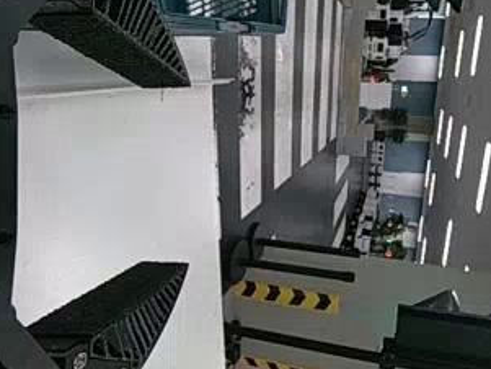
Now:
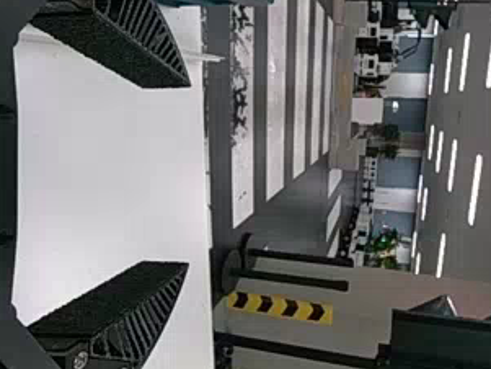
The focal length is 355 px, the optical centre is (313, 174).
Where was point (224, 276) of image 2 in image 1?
[233, 265]
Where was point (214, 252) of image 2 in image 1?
[224, 240]
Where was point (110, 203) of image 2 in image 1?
[125, 238]
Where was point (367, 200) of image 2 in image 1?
[374, 184]
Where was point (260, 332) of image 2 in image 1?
[267, 320]
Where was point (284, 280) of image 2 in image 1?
[291, 270]
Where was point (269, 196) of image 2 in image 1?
[277, 185]
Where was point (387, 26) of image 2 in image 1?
[397, 8]
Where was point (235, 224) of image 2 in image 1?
[243, 215]
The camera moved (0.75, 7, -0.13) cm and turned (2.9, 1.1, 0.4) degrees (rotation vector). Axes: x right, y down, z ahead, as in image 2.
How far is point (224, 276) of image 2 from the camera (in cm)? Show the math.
Same point in image 1: (233, 265)
Lens distortion: small
Without the rotation = (233, 265) rotated by (-2.9, -1.1, -0.4) degrees = (225, 285)
Shift in y = 285 - 276 = 9 px, too small to triangulate
Estimated depth ~ 248.4 cm
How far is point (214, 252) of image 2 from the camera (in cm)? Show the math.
Same point in image 1: (224, 240)
Lens distortion: small
Without the rotation = (224, 240) rotated by (-2.9, -1.1, -0.4) degrees = (216, 260)
Shift in y = 260 - 252 = 8 px, too small to triangulate
Estimated depth ~ 239.2 cm
